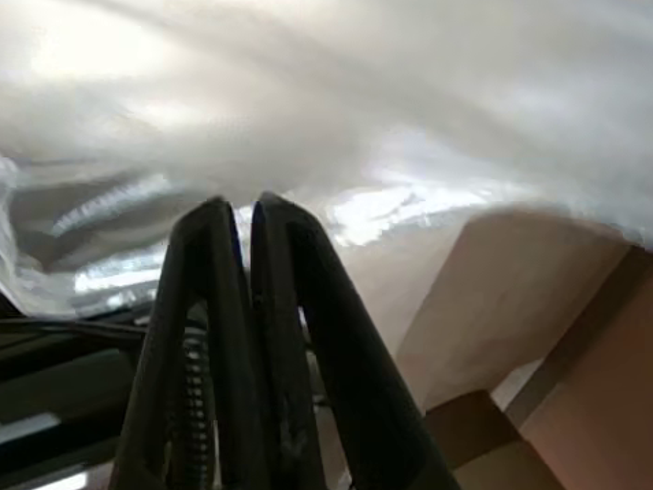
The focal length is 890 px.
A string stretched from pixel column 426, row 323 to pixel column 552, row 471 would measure 0.46 m.
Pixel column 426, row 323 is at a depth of 1.19 m.
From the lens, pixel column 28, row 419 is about 0.41 m away.
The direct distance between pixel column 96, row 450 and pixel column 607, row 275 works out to 1.10 m.
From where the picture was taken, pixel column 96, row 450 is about 0.42 m away.
